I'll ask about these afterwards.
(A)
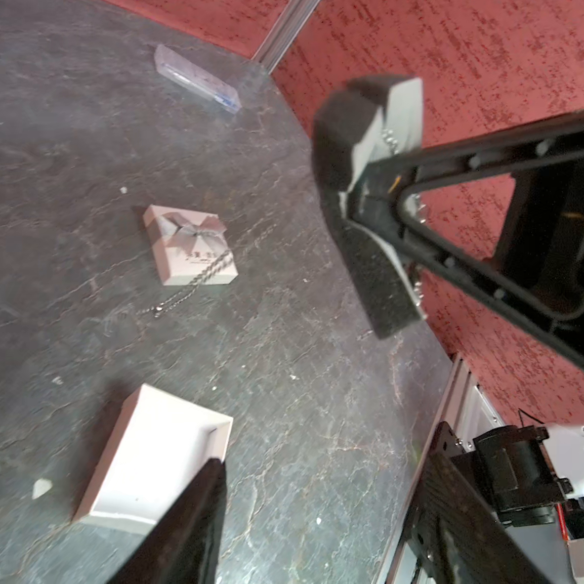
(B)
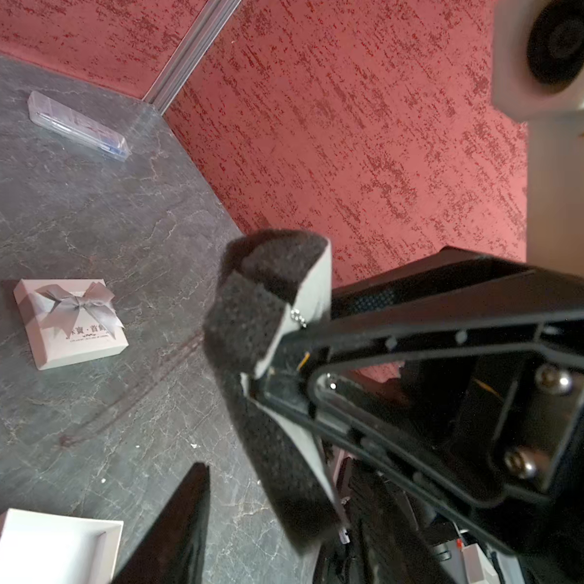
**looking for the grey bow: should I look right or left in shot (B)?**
left

